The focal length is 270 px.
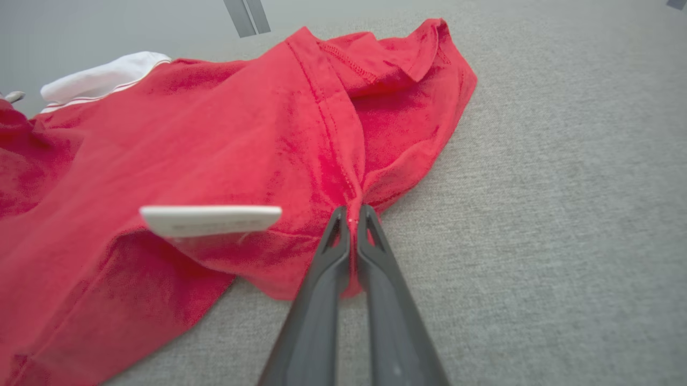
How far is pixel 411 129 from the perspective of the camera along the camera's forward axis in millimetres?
153

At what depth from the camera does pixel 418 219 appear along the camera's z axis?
0.122m

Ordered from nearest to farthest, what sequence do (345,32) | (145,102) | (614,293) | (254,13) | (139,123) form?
(614,293) < (139,123) < (145,102) < (345,32) < (254,13)

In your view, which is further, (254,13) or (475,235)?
(254,13)

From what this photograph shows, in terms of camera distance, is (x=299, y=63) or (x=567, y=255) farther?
(x=299, y=63)

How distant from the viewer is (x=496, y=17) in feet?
0.792

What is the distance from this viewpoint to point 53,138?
0.192 meters

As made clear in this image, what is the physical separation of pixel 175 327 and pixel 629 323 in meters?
0.174

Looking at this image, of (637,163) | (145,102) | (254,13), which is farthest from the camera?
(254,13)

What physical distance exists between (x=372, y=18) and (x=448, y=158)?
0.232 meters

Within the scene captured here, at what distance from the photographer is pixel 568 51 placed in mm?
188

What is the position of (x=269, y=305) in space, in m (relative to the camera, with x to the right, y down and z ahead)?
(-0.031, 0.048, 0.112)

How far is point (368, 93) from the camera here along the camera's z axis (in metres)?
0.162

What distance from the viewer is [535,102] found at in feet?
0.513

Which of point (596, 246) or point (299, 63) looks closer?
point (596, 246)

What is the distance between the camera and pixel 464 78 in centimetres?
17.0

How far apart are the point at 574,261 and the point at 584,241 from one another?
0.036 ft

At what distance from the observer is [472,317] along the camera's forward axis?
97mm

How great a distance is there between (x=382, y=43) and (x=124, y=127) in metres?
0.213

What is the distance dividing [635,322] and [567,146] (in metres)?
0.085

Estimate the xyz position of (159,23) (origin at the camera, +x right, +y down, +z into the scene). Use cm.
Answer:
(-42.2, -38.7, 58.4)

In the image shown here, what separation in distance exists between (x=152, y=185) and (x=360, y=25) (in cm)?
25.3

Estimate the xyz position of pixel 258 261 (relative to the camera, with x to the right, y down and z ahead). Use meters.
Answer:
(-0.036, 0.029, 0.112)
